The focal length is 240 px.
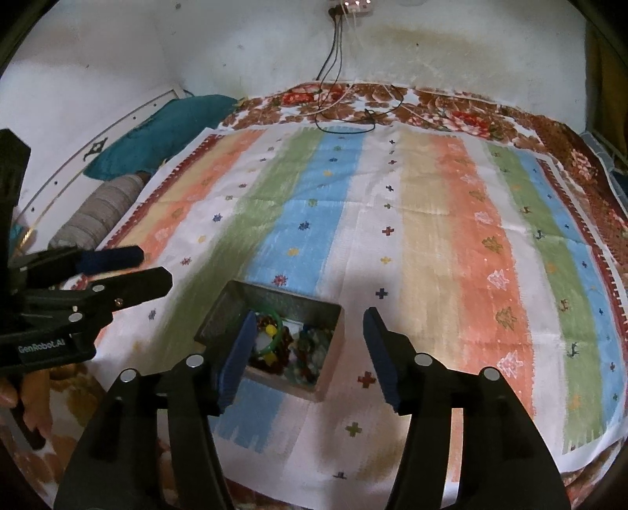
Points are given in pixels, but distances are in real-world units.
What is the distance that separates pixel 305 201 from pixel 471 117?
710 millimetres

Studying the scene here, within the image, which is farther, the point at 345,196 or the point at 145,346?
the point at 345,196

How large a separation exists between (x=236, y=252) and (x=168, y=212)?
0.28 m

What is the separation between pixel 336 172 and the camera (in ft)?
1.67

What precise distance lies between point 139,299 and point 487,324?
1.174 feet

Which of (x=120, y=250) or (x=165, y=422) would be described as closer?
(x=120, y=250)

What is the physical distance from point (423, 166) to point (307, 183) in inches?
10.63

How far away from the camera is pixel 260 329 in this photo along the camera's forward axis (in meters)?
0.29

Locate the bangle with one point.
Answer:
(275, 334)

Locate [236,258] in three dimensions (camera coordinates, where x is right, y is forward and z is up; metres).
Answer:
(-0.125, 0.380, -0.004)

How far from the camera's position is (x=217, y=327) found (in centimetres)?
25.7

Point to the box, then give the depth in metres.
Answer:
(337, 335), 0.226 metres

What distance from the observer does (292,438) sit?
7.61 inches

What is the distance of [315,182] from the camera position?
493 millimetres

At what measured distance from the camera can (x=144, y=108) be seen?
31.22 inches

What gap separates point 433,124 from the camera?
637 millimetres

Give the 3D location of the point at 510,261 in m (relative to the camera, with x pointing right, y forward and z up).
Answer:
(0.322, 0.299, -0.009)

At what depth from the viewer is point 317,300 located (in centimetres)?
24.2

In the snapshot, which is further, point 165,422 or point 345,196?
point 345,196
